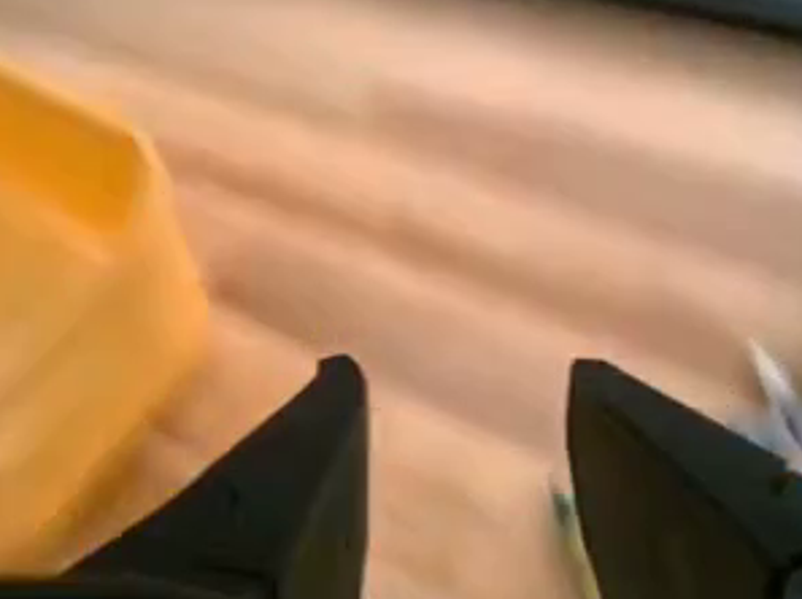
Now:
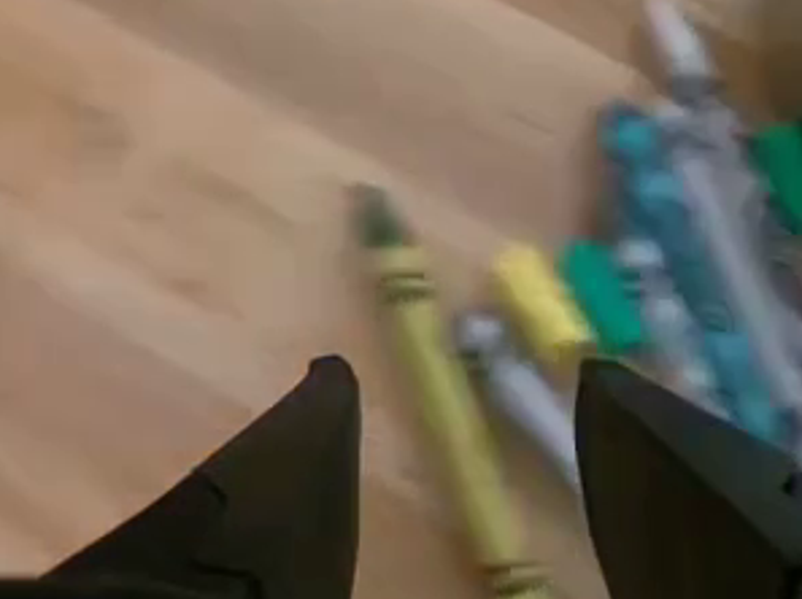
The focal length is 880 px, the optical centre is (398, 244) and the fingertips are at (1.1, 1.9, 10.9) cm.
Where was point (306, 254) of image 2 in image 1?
[508, 548]
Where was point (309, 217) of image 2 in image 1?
[513, 511]
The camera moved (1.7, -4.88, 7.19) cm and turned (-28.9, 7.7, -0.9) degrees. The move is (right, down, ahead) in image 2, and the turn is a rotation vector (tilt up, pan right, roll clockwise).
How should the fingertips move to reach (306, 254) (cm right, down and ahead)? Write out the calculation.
Match in image 1: (508, 548)
Lens distortion: small
With the camera's turn undone = (508, 548) rotated by (28.9, -7.7, 0.9) degrees = (384, 91)
Parallax in y = 91 - 254 = -163 px
Pixels from centre = 91 - 244 = -153 px
Depth = (focal length × move down - pixels from centre × move ahead) / parallax = (880 × (-4.88) - (-153) × 7.19) / (-163) = (-4294.4 - (-1100.07)) / (-163) = -3194.33 / (-163) = 19.6 cm
Right of the camera = (x - centre x) × depth / focal length = (306 - 398) × 19.6 / 880 = -2.0 cm
Down from the camera = (y - centre y) × depth / focal length = (254 - 244) × 19.6 / 880 = 0.2 cm
From the fingertips = (right, down, depth) - fingertips = (-2.0, 0.2, 19.6) - (1.1, 1.9, 10.9) = (-3.1, -1.7, 8.7) cm
Is that point where the fingertips would close? no
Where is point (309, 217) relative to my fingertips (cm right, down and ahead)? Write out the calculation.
Match in image 1: (513, 511)
Lens distortion: small
With the camera's turn undone = (513, 511) rotated by (28.9, -7.7, 0.9) degrees = (390, 56)
Parallax in y = 56 - 217 = -161 px
Pixels from centre = 56 - 244 = -188 px
Depth = (focal length × move down - pixels from centre × move ahead) / parallax = (880 × (-4.88) - (-188) × 7.19) / (-161) = (-4294.4 - (-1351.72)) / (-161) = -2942.68 / (-161) = 18.3 cm
Right of the camera = (x - centre x) × depth / focal length = (309 - 398) × 18.3 / 880 = -1.9 cm
Down from the camera = (y - centre y) × depth / focal length = (217 - 244) × 18.3 / 880 = -0.6 cm
From the fingertips = (right, down, depth) - fingertips = (-1.9, -0.6, 18.3) - (1.1, 1.9, 10.9) = (-3.0, -2.5, 7.4) cm
Is that point where the fingertips would close? no
